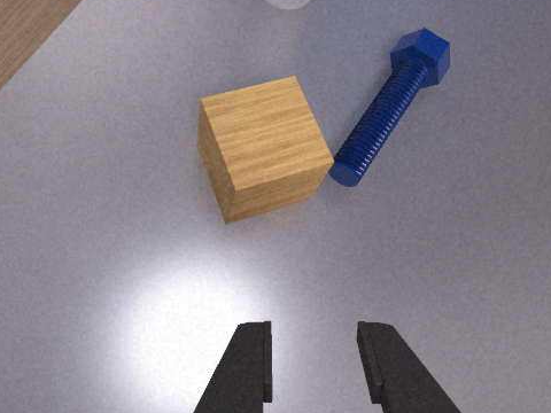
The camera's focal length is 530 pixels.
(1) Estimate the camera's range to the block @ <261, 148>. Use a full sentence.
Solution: From the viewpoint of this photo, the block @ <261, 148> is 25.2 centimetres away.
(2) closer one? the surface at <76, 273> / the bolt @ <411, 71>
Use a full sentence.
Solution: For the surface at <76, 273> versus the bolt @ <411, 71>, closer to the camera is the surface at <76, 273>.
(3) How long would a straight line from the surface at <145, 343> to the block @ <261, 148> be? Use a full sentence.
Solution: The segment joining the surface at <145, 343> and the block @ <261, 148> has a length of 11.2 centimetres.
